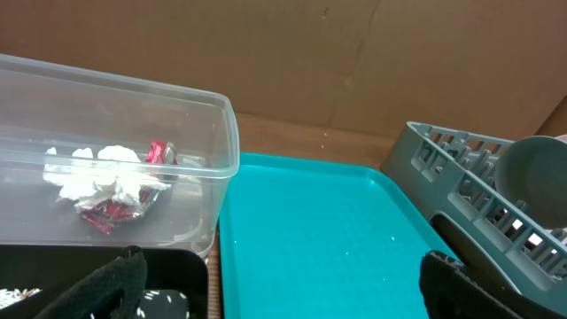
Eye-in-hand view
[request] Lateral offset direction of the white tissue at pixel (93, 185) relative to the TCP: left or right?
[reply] left
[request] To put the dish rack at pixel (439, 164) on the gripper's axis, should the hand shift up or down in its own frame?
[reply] down
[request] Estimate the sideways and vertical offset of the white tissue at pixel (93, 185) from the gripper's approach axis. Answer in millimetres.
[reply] 146 millimetres left, 42 millimetres down
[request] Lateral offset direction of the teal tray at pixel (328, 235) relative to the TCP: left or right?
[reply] right
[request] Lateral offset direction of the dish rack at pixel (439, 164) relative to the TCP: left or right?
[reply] right
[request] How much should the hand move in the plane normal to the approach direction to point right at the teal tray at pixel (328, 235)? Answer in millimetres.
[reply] 56 millimetres right, 171 millimetres down
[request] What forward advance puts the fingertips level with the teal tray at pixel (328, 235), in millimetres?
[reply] 212 millimetres
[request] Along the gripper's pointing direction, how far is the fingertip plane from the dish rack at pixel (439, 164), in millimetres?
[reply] 333 millimetres
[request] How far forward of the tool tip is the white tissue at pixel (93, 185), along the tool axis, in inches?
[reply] 4.6 inches
